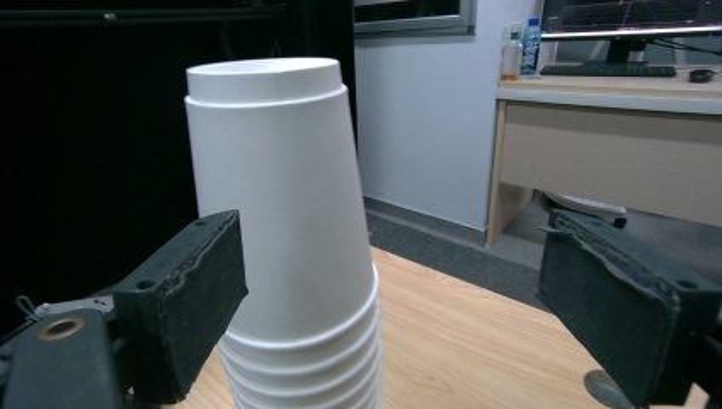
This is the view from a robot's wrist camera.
Please report the distance between the lens and the spot at x=535, y=171.
Answer:
145.6 cm
In this image, which is closer: the spot at x=438, y=311 or the spot at x=82, y=80?
Answer:
The spot at x=438, y=311
Which has the lower depth value, the spot at x=53, y=130 or the spot at x=719, y=251?
Answer:
The spot at x=53, y=130
Determine whether the spot at x=528, y=382 or the spot at x=554, y=201 is closer to the camera.
Answer:
The spot at x=528, y=382
